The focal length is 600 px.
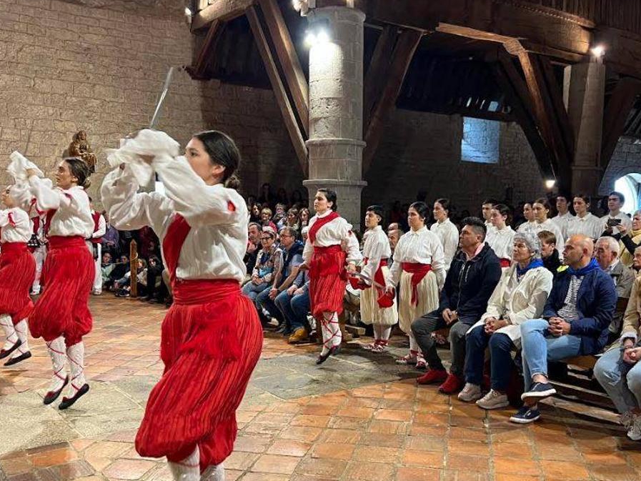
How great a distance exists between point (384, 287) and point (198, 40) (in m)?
8.60

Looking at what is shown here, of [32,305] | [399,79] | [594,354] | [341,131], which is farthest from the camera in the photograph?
[399,79]

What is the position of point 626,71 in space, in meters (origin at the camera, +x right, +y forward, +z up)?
(5.57, 11.00, 3.06)

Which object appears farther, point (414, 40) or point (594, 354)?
point (414, 40)

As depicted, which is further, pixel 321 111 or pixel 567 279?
pixel 321 111

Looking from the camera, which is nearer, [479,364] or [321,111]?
[479,364]

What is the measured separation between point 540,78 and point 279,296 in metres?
6.71

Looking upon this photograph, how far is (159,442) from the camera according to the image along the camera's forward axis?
2044 mm

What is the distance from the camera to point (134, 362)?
5.48 meters

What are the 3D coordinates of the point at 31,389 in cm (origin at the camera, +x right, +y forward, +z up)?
(-216, 454, -112)

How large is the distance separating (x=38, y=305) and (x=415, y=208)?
10.7 feet

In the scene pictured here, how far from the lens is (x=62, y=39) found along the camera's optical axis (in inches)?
450

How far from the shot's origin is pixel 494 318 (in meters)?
4.42

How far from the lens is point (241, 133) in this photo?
13208 mm

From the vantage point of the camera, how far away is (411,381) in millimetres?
4979

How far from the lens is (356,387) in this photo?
4770mm

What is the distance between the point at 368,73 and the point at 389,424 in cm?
693

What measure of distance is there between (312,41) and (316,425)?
19.3 feet

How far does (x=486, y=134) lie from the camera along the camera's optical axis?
690 inches

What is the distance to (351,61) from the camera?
8.17 meters

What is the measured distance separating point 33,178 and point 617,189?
21.0m

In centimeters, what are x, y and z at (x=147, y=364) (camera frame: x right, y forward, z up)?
(-154, 540, -111)

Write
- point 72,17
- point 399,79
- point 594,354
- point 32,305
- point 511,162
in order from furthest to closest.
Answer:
point 511,162
point 72,17
point 399,79
point 32,305
point 594,354
